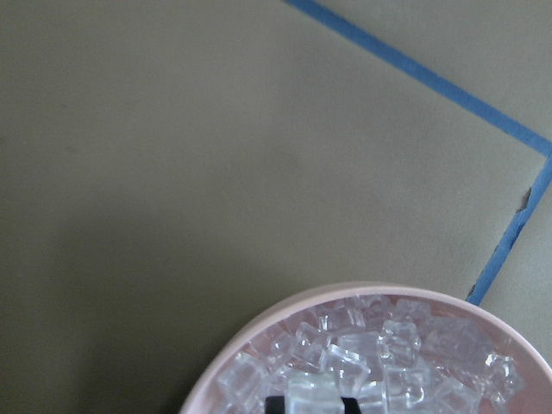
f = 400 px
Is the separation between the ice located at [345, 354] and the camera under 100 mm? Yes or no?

No

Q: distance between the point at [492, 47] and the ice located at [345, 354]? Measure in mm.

~224 mm

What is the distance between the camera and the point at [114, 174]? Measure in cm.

It's roughly 26.7 cm from the lens.

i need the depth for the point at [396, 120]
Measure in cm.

About 27.2 cm from the camera.

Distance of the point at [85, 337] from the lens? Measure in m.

It's 0.275 m away.

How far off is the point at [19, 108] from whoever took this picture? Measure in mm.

Close to 260 mm.

